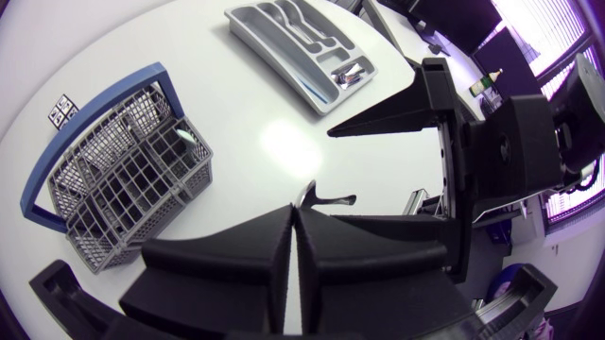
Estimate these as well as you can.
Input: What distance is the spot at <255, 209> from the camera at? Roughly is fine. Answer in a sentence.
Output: The camera is 13 in from the spot at <255, 209>.
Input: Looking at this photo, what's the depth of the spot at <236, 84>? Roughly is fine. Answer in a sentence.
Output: The spot at <236, 84> sits about 16 in away.
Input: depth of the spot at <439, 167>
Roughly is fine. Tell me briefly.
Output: Around 21 in.
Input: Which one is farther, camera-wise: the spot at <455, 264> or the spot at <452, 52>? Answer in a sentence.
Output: That's the spot at <452, 52>.
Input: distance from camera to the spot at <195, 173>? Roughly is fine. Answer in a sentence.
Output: That's 9 in.
